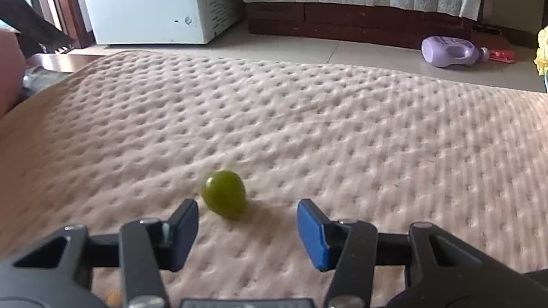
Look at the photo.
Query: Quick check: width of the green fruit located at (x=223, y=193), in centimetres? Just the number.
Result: 2.8
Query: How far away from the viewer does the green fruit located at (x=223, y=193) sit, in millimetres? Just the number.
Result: 199
